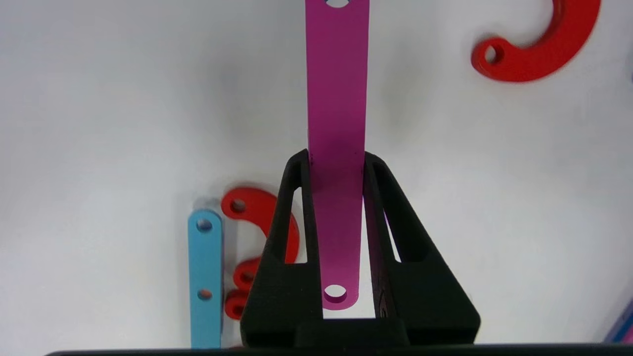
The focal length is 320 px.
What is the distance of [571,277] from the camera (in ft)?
0.71

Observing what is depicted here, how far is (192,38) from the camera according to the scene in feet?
0.56

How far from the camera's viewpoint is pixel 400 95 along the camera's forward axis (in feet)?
0.59

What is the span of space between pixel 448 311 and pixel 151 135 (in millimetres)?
179

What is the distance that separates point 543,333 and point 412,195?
15.5 cm

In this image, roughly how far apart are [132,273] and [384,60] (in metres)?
0.21

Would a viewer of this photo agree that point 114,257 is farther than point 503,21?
Yes

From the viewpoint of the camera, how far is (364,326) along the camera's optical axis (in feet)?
0.20

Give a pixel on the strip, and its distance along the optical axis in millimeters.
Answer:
(337,89), 113 millimeters

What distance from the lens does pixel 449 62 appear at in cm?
17.4

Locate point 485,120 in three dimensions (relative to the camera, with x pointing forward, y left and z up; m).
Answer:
(0.184, -0.100, 0.032)

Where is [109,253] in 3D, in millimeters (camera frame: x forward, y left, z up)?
(209, 135, -51)

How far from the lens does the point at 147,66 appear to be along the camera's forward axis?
0.17m

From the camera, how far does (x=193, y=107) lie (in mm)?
181

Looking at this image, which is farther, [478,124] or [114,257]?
[114,257]

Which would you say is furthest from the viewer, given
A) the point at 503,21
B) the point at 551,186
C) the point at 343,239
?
the point at 551,186

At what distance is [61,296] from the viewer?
21.9cm

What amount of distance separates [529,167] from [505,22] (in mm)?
86
